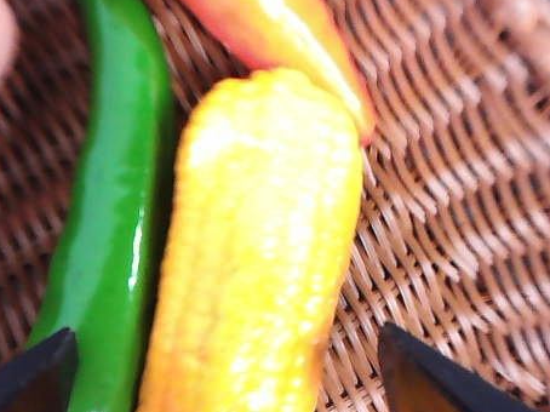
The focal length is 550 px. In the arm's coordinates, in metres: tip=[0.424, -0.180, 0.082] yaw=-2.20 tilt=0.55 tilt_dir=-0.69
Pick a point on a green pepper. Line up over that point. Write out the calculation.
Green pepper: pixel (118, 219)
Going straight down, the gripper lands at: (233, 340)
Error right in the image ≈ -0.028 m
Error up in the image ≈ 0.030 m
Image right, in the arm's axes = (cos(yaw), sin(yaw)) = (cos(-2.20), sin(-2.20)) = (-0.589, -0.808)
Image up, in the arm's axes = (-sin(yaw), cos(yaw)) = (0.808, -0.589)
Move = error right · image right + error up · image up = -0.028 · (-0.589, -0.808) + 0.030 · (0.808, -0.589) = (0.041, 0.005) m
Goal = tip + move = (0.424, -0.180) + (0.041, 0.005) = (0.465, -0.175) m
Distance to move = √(0.041² + 0.005²) = 0.041 m
Lined up already (within 0.02 m)? 0.041 ≥ 0.02, so no
